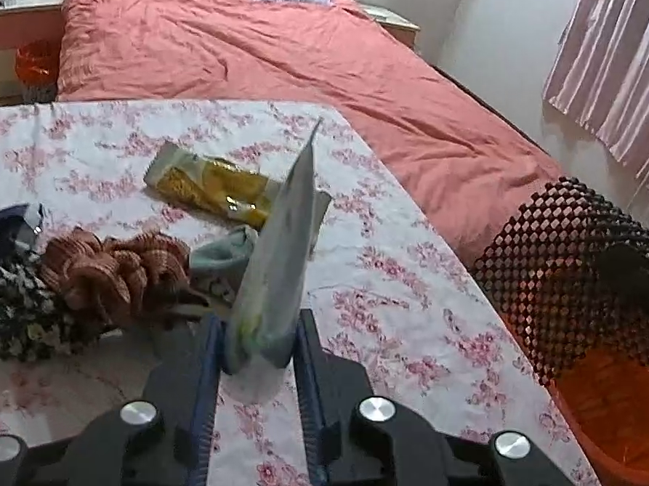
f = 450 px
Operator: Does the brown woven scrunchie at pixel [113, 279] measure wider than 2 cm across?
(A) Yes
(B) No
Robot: A
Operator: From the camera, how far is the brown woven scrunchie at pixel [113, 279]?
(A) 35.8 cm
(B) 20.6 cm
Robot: B
